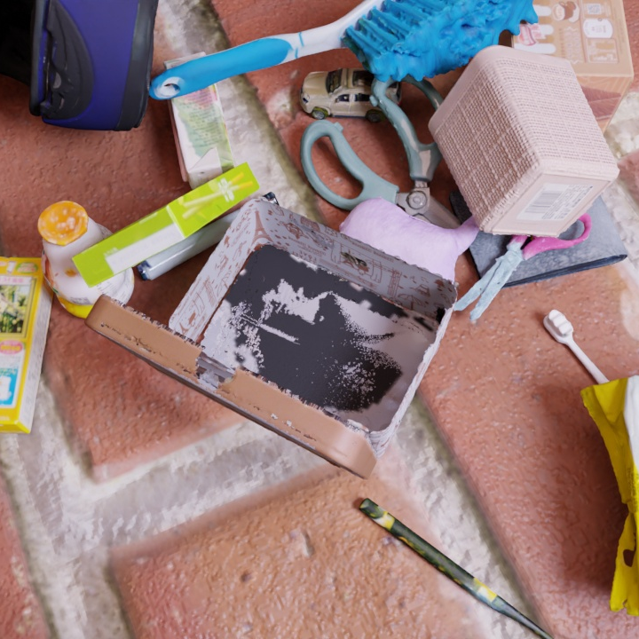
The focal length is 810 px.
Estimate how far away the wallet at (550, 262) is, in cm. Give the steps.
Endpoints: (469, 247), (627, 255)
Physical size: about 12.9 cm
Apparent size = sqrt((627 - 469)^2 + (255 - 247)^2) = 158 px
Distance = focal length * physical size / apparent size = 810 * 12.9 / 158 = 66.1 cm
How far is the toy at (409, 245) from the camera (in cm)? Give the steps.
Endpoints: (356, 205), (465, 250)
Physical size: about 9.3 cm
Apparent size = sqrt((465 - 356)^2 + (250 - 205)^2) = 118 px
Distance = focal length * physical size / apparent size = 810 * 9.3 / 118 = 63.8 cm
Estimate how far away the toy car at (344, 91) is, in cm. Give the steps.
Endpoints: (300, 91), (400, 97)
Physical size: about 8.8 cm
Apparent size = sqrt((400 - 300)^2 + (97 - 91)^2) = 100 px
Distance = focal length * physical size / apparent size = 810 * 8.8 / 100 = 71.3 cm
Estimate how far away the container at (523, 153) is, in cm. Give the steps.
Endpoints: (478, 52), (566, 229)
Physical size: about 14.7 cm
Apparent size = sqrt((566 - 478)^2 + (229 - 52)^2) = 198 px
Distance = focal length * physical size / apparent size = 810 * 14.7 / 198 = 60.1 cm
